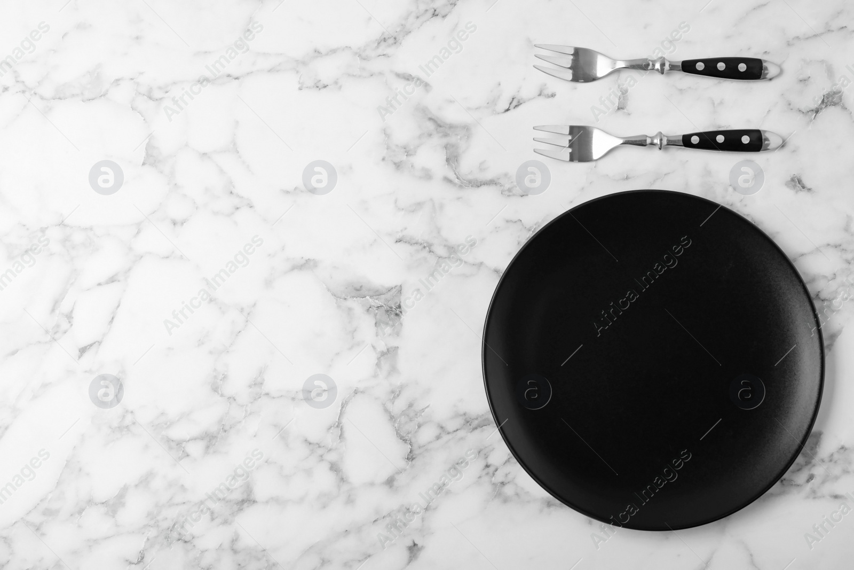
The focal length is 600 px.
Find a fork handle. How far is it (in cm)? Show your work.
Position in the image: (728, 68)
Edges: (681, 65), (775, 73)
Span in the image = sqrt((775 - 681)^2 + (73 - 65)^2) = 94 px
Physical span ≈ 6.3 cm
Distance from the camera = focal length * physical span / span in the image = 600 * 6.3 / 94 = 40.2 cm
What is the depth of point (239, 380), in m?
0.43
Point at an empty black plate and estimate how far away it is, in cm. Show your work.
Position in the image: (654, 359)
Edges: (521, 251), (785, 471)
Span in the image = sqrt((785 - 521)^2 + (471 - 251)^2) = 344 px
Physical span ≈ 22.7 cm
Distance from the camera = focal length * physical span / span in the image = 600 * 22.7 / 344 = 39.6 cm
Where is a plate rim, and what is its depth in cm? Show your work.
Position in the image: (630, 524)
Edges: (483, 321), (819, 406)
Span in the image = sqrt((819 - 483)^2 + (406 - 321)^2) = 347 px
Physical span ≈ 21.7 cm
Distance from the camera = focal length * physical span / span in the image = 600 * 21.7 / 347 = 37.5 cm
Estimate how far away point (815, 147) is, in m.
0.41
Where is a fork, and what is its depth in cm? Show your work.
Position in the image: (606, 64)
Edges: (534, 65), (780, 69)
Span in the image = sqrt((780 - 534)^2 + (69 - 65)^2) = 246 px
Physical span ≈ 16.5 cm
Distance from the camera = focal length * physical span / span in the image = 600 * 16.5 / 246 = 40.2 cm
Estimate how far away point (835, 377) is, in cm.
40.2
